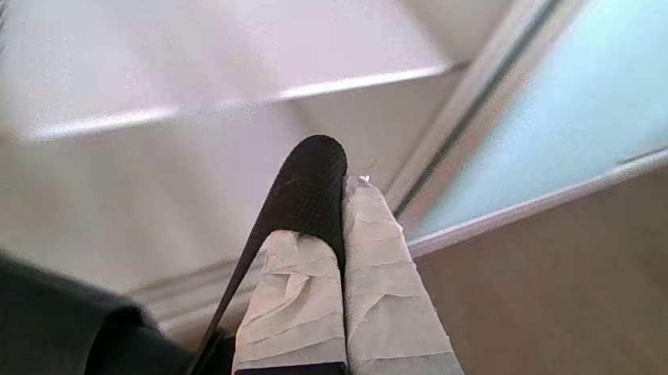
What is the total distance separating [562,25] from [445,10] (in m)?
0.23

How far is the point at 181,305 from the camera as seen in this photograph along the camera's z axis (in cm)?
90.4

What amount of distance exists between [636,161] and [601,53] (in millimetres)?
1032

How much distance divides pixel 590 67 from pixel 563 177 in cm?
57.6

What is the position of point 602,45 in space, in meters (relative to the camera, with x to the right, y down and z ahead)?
(0.393, -0.209, 0.821)

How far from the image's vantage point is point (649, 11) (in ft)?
2.67

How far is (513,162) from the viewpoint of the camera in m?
1.06

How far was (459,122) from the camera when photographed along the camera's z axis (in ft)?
2.96

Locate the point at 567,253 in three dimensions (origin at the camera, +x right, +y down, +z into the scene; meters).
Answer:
(0.662, 0.193, 1.553)

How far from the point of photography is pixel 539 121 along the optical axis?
0.95m

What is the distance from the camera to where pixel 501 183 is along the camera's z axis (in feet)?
3.75

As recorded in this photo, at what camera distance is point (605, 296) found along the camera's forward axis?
147.8 cm

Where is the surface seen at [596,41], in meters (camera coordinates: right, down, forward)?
(0.372, -0.209, 0.796)

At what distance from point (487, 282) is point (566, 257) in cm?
30.4

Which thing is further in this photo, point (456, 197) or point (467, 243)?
point (467, 243)

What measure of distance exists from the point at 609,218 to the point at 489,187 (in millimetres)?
795

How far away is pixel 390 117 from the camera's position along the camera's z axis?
867 millimetres

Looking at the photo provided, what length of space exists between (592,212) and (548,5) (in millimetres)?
1163

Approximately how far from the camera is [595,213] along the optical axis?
5.582 ft
